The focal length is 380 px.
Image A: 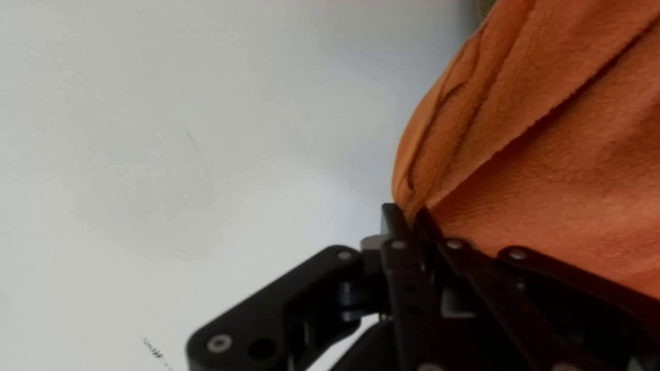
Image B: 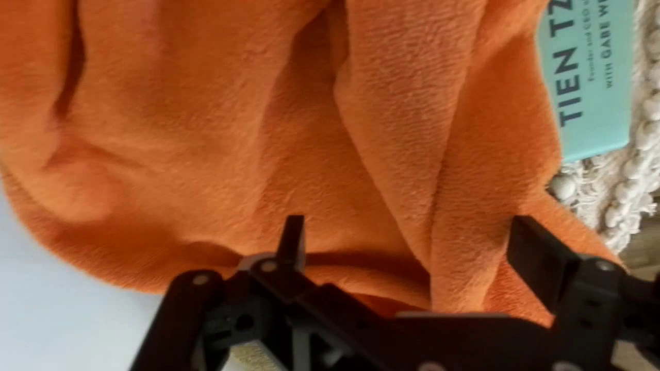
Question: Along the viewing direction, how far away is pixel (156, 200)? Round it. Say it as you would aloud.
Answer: Nineteen centimetres.

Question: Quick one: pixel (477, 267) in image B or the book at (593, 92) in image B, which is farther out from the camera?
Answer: The book at (593, 92) in image B.

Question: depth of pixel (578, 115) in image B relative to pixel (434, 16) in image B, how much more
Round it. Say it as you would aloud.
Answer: Seven centimetres.

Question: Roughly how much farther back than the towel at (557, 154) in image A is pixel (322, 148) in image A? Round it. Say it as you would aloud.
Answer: Fourteen centimetres.

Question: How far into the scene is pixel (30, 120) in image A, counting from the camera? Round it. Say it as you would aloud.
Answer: Twenty-three centimetres.

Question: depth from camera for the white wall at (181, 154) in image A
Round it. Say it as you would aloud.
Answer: Twenty-six centimetres.

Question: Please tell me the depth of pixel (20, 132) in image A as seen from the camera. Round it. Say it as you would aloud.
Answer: Twenty-three centimetres.

